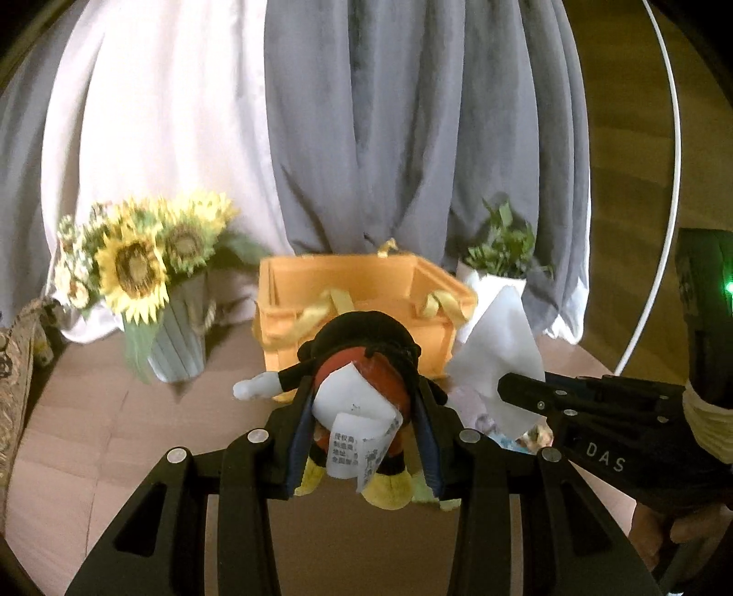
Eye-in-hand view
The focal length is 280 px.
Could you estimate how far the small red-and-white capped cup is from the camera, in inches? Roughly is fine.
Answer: I don't see a small red-and-white capped cup.
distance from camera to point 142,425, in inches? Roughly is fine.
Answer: 10 inches
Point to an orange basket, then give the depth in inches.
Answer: 430,298, 13 inches
